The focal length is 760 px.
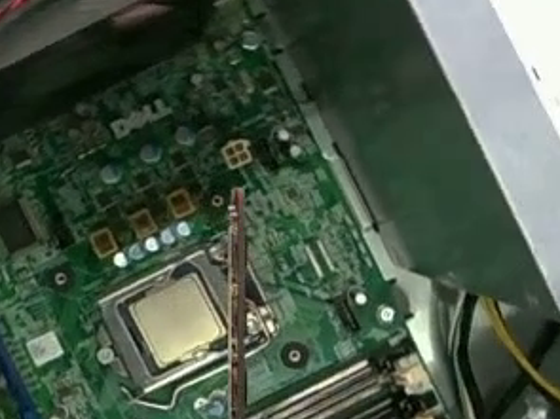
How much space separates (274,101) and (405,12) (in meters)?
0.137

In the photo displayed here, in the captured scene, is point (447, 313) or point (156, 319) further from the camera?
point (447, 313)

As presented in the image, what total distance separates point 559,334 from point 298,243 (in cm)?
12.9

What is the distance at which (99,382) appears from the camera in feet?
1.048

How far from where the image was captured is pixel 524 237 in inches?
7.66

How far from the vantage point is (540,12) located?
193 millimetres

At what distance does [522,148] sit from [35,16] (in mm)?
124

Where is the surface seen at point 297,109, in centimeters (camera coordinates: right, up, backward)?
(0.7, 4.4, -33.0)

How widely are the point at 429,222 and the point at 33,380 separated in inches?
7.04

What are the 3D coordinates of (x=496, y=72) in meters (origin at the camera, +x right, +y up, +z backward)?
(0.053, 0.034, -0.192)

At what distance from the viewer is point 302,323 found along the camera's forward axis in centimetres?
33.1

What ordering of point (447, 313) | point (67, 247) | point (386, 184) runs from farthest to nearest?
1. point (447, 313)
2. point (67, 247)
3. point (386, 184)

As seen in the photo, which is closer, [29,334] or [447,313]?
[29,334]

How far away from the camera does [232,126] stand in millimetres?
326

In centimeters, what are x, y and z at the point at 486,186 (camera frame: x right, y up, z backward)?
(5.3, 0.6, -20.1)

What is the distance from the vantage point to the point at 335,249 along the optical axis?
1.093 ft

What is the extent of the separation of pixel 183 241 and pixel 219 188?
2.8cm

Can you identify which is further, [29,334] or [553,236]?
[29,334]

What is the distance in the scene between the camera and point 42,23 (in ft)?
0.573

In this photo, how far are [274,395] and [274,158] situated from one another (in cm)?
10.3

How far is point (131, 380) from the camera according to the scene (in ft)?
1.041

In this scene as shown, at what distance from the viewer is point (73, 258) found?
0.317 metres

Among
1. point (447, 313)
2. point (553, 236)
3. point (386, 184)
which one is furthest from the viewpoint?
point (447, 313)
